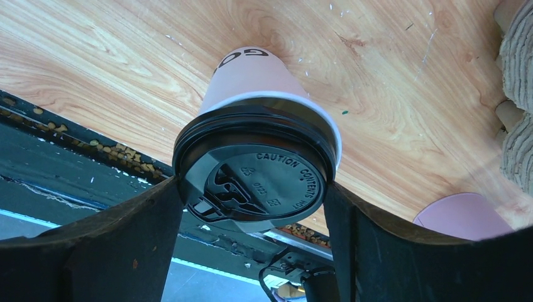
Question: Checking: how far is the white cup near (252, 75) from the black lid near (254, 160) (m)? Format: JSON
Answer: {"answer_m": 0.053}

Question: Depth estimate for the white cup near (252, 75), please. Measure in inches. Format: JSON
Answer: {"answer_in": 5.9}

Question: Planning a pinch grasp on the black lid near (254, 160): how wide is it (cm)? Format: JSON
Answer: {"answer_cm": 7.7}

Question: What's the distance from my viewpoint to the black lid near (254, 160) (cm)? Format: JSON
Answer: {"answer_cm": 12.4}

